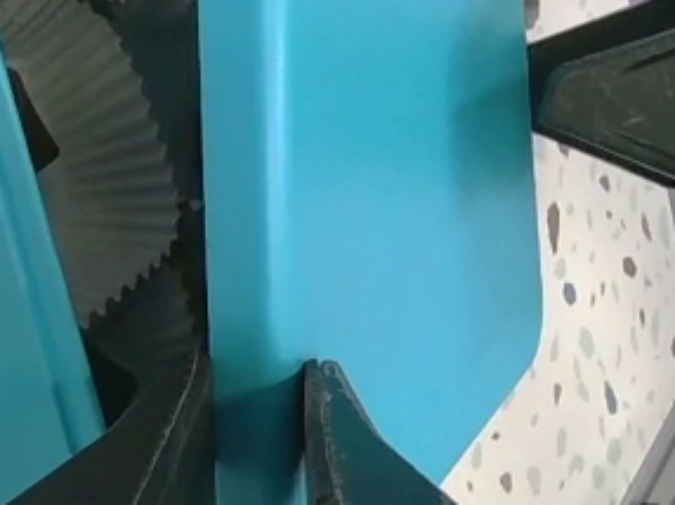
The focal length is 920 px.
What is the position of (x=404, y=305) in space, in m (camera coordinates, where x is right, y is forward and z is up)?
(0.013, 0.180, -0.010)

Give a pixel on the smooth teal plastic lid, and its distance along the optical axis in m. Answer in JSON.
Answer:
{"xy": [352, 8], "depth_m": 0.153}

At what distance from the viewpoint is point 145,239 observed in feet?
0.639

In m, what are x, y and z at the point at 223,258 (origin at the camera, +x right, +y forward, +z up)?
(-0.017, 0.137, -0.001)

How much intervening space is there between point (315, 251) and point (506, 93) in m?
0.121

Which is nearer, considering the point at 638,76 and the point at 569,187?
the point at 638,76

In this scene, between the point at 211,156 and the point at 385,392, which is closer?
the point at 211,156

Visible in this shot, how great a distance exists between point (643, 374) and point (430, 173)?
0.402m

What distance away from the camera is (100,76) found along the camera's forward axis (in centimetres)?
19.8

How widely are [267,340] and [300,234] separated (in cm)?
1.7

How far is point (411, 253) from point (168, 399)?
7.6cm

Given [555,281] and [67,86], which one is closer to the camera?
[67,86]

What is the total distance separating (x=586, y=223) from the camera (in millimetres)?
500

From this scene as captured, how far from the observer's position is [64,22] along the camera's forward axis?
19.9 cm

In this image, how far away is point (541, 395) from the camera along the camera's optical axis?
1.438 ft

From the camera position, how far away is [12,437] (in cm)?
16.7

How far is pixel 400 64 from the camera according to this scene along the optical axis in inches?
6.88

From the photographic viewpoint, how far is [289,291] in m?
0.138
